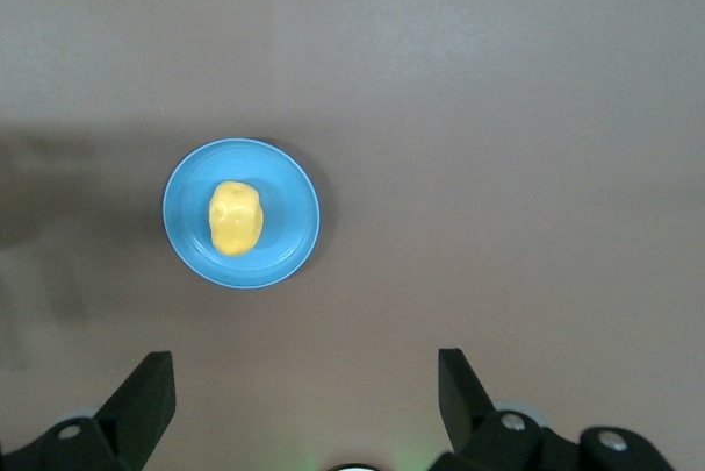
(1) Should someone push the lumpy yellow potato rightward, as the camera sees it, to bring it within the gripper's reach?
Solution: Yes
(2) Of the two sideways gaps around the lumpy yellow potato, is the gap to the left border the larger one?
Solution: No
